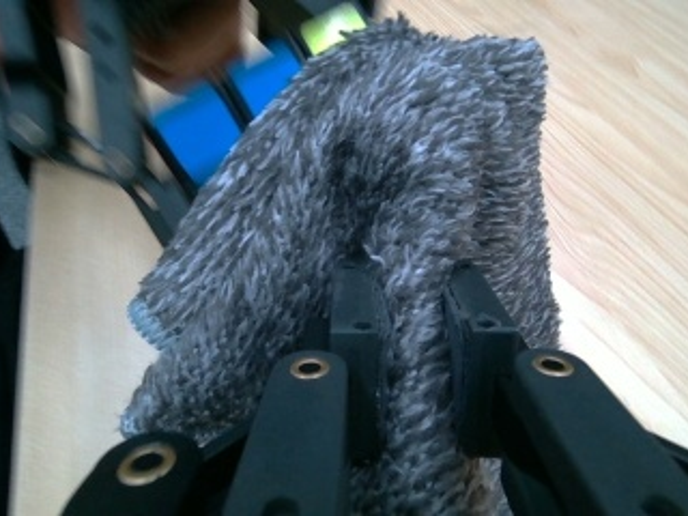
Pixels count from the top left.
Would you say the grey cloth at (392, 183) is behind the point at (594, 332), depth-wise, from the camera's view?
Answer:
No
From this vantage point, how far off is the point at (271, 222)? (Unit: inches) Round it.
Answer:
4
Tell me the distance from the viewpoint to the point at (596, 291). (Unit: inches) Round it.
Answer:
9
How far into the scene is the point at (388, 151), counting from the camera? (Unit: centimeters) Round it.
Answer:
9
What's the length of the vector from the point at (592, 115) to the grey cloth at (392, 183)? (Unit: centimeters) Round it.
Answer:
28
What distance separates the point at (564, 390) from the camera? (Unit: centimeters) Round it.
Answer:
6
